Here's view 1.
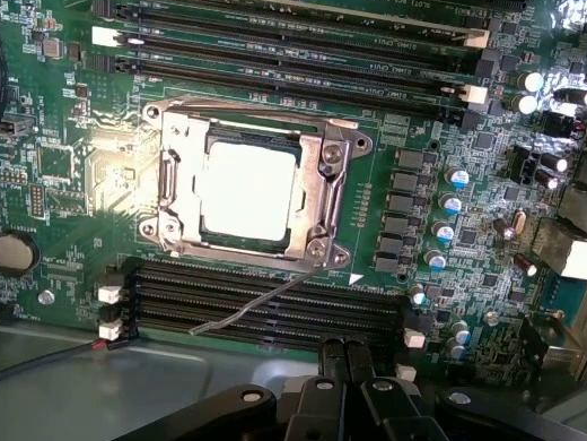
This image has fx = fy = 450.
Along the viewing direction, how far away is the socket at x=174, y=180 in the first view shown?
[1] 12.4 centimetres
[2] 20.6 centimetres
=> [2] 20.6 centimetres
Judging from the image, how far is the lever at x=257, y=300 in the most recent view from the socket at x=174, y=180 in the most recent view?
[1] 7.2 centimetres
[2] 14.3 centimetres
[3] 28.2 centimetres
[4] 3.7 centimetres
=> [1] 7.2 centimetres
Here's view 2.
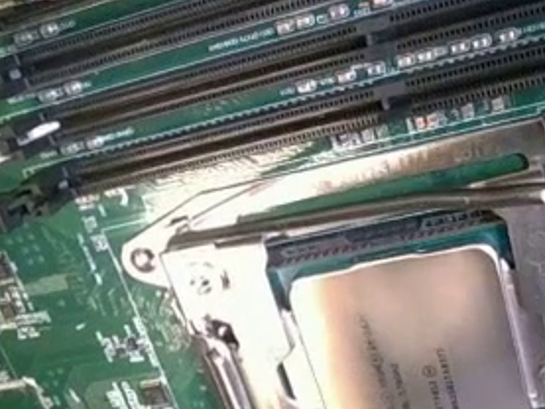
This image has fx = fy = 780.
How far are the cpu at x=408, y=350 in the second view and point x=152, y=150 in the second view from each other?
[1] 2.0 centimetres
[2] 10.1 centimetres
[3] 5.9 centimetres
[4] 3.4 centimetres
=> [3] 5.9 centimetres
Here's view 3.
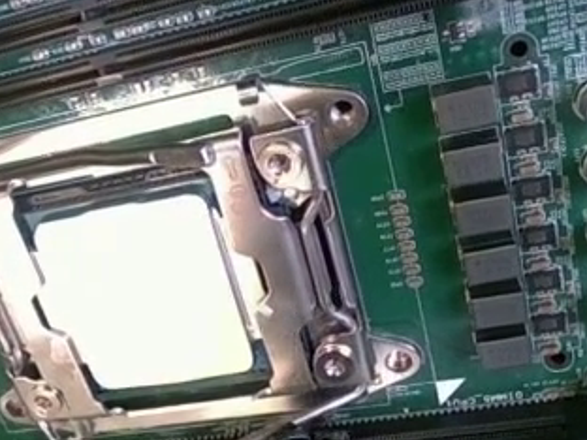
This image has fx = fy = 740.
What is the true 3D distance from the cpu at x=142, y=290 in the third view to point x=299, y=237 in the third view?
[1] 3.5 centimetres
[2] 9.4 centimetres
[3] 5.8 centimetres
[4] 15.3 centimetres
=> [1] 3.5 centimetres
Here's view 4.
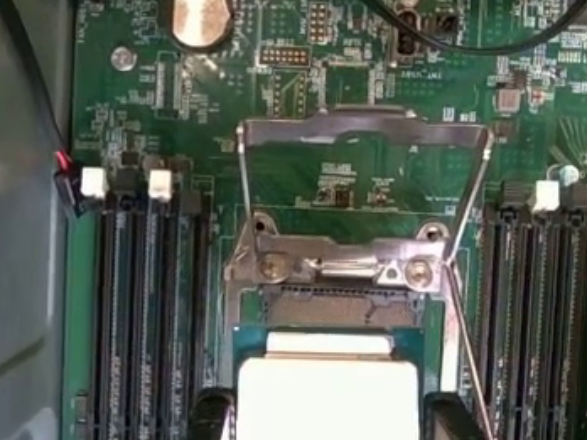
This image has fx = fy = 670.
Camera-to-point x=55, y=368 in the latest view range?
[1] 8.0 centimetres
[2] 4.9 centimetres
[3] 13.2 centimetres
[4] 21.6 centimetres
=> [4] 21.6 centimetres
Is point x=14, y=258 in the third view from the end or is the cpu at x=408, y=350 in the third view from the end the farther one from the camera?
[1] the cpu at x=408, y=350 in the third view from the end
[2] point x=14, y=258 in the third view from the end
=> [2] point x=14, y=258 in the third view from the end
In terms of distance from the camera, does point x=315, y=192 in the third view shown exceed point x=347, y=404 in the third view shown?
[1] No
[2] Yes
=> [1] No
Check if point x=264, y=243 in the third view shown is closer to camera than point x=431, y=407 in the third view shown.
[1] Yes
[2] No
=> [1] Yes
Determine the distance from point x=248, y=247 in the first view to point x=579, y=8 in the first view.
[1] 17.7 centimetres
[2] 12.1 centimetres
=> [1] 17.7 centimetres
